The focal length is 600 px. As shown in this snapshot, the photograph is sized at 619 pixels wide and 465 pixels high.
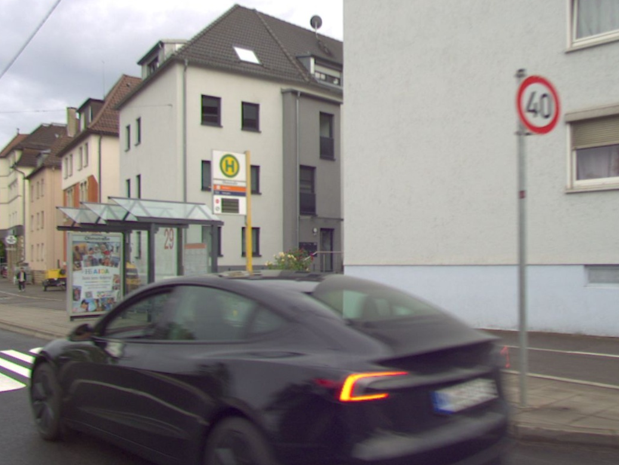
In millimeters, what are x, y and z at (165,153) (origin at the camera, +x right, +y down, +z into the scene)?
(-6292, -3383, 27465)

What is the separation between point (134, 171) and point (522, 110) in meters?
28.5

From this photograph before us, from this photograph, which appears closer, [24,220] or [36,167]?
[36,167]

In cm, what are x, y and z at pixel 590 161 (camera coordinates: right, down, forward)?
(538, -132, 1093)

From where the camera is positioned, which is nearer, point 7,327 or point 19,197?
point 7,327

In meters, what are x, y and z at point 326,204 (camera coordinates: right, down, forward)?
(0.91, -1.36, 29.64)

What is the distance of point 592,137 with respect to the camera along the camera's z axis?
10634mm

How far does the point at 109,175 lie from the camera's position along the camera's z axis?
3968 centimetres

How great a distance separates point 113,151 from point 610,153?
34.4 metres

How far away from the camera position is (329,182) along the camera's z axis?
29880mm

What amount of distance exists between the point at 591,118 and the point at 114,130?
114 ft

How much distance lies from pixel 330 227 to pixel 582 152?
62.8 ft

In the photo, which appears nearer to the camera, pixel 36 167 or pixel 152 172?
pixel 152 172

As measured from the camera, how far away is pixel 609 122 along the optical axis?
34.8 feet

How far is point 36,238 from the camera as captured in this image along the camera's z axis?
57632 millimetres

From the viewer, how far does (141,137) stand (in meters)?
30.9

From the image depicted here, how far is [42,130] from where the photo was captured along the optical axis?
75013mm

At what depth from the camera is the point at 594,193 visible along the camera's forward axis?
10.5 metres

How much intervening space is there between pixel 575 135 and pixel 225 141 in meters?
18.8

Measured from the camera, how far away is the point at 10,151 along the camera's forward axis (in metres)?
77.5

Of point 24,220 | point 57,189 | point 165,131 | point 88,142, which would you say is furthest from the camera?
point 24,220

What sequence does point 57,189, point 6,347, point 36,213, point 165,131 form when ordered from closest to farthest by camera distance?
point 6,347 → point 165,131 → point 57,189 → point 36,213

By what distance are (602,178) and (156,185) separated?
71.7 feet
